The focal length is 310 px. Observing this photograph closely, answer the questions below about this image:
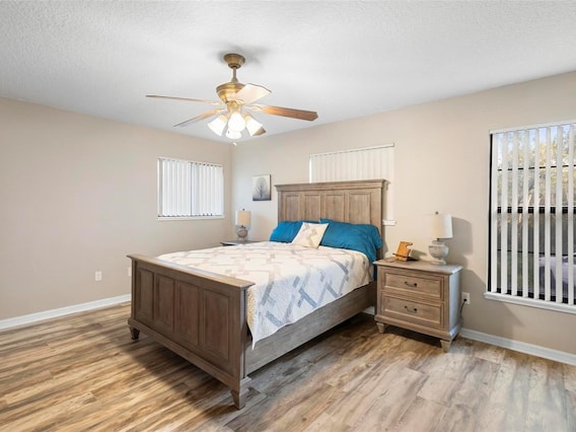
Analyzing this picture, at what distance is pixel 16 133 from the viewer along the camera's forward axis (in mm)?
3256

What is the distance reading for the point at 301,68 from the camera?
259 cm

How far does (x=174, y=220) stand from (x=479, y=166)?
13.4ft

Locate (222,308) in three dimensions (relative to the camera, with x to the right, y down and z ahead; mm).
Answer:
(-455, 641, 2101)

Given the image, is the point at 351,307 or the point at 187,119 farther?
the point at 187,119

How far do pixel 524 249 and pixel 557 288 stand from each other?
0.39 m

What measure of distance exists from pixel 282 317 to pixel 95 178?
10.4 ft

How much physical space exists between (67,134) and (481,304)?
4997mm

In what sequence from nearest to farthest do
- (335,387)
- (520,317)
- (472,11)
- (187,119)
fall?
1. (472,11)
2. (335,387)
3. (520,317)
4. (187,119)

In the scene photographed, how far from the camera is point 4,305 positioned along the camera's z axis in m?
3.19

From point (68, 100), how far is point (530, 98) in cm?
465

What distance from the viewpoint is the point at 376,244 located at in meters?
3.69

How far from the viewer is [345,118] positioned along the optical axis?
4035 millimetres

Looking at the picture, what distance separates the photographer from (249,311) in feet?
6.69

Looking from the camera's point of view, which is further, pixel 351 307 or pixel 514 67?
pixel 351 307

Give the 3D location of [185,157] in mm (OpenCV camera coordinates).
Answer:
(-1661, -936, 4870)

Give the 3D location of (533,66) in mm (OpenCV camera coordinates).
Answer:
(2013, -1227, 2596)

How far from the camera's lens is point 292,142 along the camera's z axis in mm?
4701

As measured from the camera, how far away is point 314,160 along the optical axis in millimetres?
4451

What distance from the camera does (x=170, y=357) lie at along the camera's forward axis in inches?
103

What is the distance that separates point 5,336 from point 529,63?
5.40 m

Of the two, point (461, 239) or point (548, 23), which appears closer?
point (548, 23)

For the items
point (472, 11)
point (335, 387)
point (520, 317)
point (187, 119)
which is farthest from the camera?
point (187, 119)
